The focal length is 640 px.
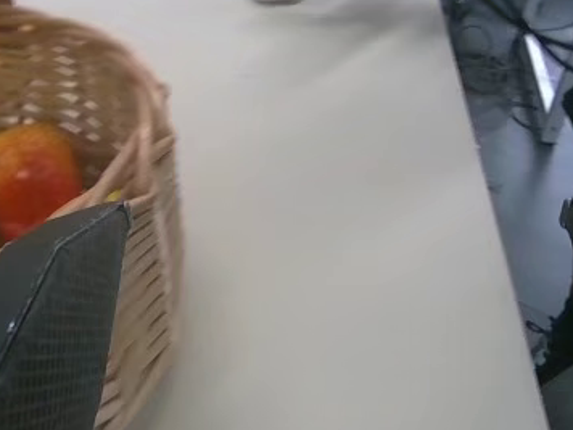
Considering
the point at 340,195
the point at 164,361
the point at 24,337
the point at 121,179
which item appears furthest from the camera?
the point at 340,195

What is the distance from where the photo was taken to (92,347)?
0.085 meters

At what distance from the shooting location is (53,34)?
0.273 metres

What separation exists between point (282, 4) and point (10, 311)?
51.4cm

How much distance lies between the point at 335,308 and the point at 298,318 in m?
0.018

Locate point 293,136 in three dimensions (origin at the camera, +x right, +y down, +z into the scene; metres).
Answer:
(0.003, -0.048, 0.386)

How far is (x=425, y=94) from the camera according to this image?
1.403 ft

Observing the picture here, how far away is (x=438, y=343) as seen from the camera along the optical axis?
0.272 meters

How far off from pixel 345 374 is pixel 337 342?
16 millimetres

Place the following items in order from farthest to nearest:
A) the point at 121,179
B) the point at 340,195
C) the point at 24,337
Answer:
1. the point at 340,195
2. the point at 121,179
3. the point at 24,337

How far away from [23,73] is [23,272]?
0.802ft

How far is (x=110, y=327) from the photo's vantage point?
0.095 m

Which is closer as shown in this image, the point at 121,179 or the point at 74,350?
the point at 74,350

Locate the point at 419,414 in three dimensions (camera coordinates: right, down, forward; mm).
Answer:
(50, 76, 246)

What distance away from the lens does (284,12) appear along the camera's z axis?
52.8 cm

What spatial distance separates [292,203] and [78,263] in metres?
0.260

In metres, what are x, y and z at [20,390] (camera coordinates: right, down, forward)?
(-0.027, 0.017, 0.063)

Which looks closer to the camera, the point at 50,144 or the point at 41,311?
the point at 41,311

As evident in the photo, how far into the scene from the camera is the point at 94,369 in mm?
85

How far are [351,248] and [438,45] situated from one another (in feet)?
0.783

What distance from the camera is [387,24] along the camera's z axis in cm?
50.7

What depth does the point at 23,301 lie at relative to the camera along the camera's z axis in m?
0.066

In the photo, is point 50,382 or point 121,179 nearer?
point 50,382
